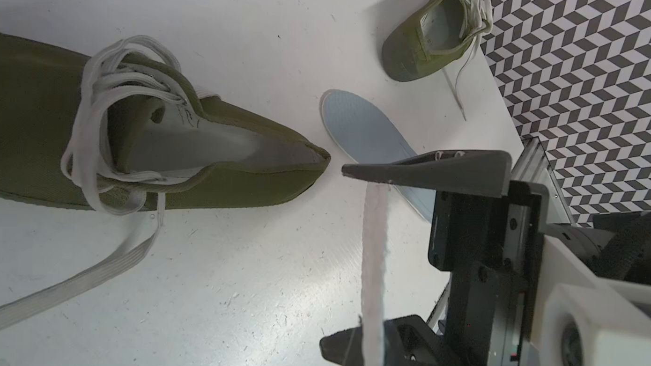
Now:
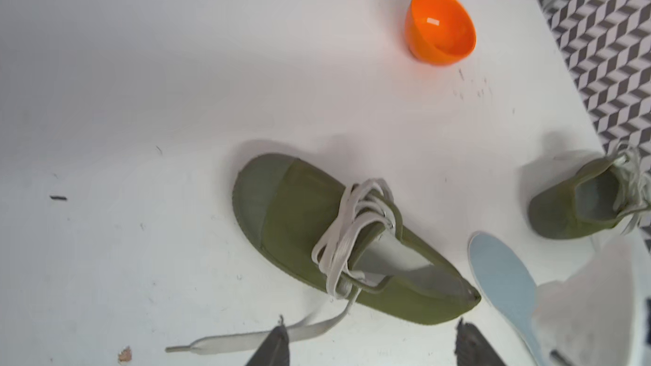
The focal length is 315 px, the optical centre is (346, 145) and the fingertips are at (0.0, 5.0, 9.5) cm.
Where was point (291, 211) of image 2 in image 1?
[7, 119]
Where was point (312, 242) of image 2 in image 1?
[59, 153]
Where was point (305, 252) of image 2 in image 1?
[56, 170]
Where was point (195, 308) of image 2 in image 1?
out of view
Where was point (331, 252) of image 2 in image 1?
[79, 156]
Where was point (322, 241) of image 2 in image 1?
[69, 146]
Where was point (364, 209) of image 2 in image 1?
[118, 84]
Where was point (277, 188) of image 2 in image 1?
out of view
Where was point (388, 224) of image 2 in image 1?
[173, 98]
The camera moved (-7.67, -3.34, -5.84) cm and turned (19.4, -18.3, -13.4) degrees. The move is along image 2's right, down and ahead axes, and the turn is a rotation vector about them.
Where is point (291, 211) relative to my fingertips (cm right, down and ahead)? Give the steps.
Same point in image 1: (7, 119)
Lens distortion: small
With the camera's turn undone = (7, 119) rotated by (-19.4, 18.3, 13.4) degrees = (174, 170)
Disparity in x = 174 - 291 = -117 px
Pixels from centre = 174 - 346 = -172 px
Depth = (focal length * move right - pixels from centre * move ahead) / disparity = (315 * (-7.67) - (-172) * (-5.84)) / (-117) = (-2416.05 - 1004.48) / (-117) = -3420.53 / (-117) = 29.2 cm
Right of the camera: about -5.1 cm
Down from the camera: about 5.7 cm
From the fingertips = (right, down, depth) - fingertips = (-5.1, 5.7, 29.2) - (0.0, 5.0, 9.5) = (-5.1, 0.7, 19.7) cm
Between the fingers? no
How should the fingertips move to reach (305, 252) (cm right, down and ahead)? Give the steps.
Same point in image 1: (56, 170)
Lens distortion: small
With the camera's turn undone = (56, 170) rotated by (-19.4, 18.3, 13.4) degrees = (185, 218)
Disparity in x = 185 - 305 = -120 px
Pixels from centre = 185 - 346 = -161 px
Depth = (focal length * move right - pixels from centre * move ahead) / disparity = (315 * (-7.67) - (-161) * (-5.84)) / (-120) = (-2416.05 - 940.24) / (-120) = -3356.29 / (-120) = 28.0 cm
Right of the camera: about -3.6 cm
Down from the camera: about 8.9 cm
From the fingertips = (right, down, depth) - fingertips = (-3.6, 8.9, 28.0) - (0.0, 5.0, 9.5) = (-3.6, 3.9, 18.5) cm
Between the fingers? no
